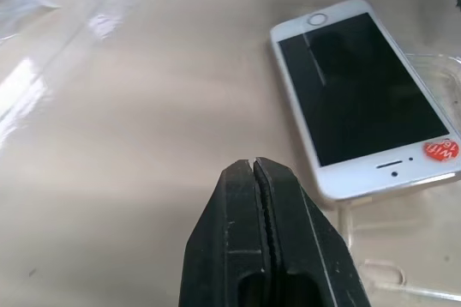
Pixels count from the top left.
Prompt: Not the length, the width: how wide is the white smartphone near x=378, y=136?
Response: Somewhere near 5.8 cm.

